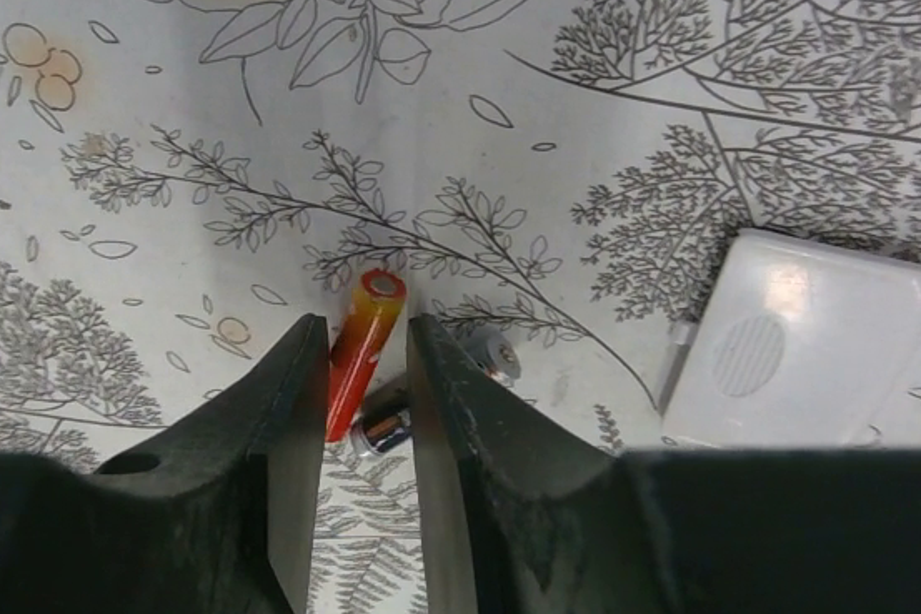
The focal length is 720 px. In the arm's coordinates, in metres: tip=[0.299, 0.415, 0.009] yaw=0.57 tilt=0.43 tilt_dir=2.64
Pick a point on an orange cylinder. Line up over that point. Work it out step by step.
Orange cylinder: pixel (377, 300)
Spot straight below the gripper: (367, 331)
Offset right in the image ≈ 0.002 m
Offset up in the image ≈ 0.007 m
Image right, in the arm's axes = (cos(yaw), sin(yaw)) = (cos(0.57), sin(0.57)) = (0.842, 0.540)
Image up, in the arm's axes = (-sin(yaw), cos(yaw)) = (-0.540, 0.842)
Move = offset right × image right + offset up × image up = 0.002 × (0.842, 0.540) + 0.007 × (-0.540, 0.842) = (-0.002, 0.007) m
New position = tip + move = (0.299, 0.415) + (-0.002, 0.007) = (0.297, 0.422) m
Length of the move = √((-0.002)² + 0.007²) = 0.007 m
Lined up already (within 0.02 m)? 0.007 < 0.02, so yes
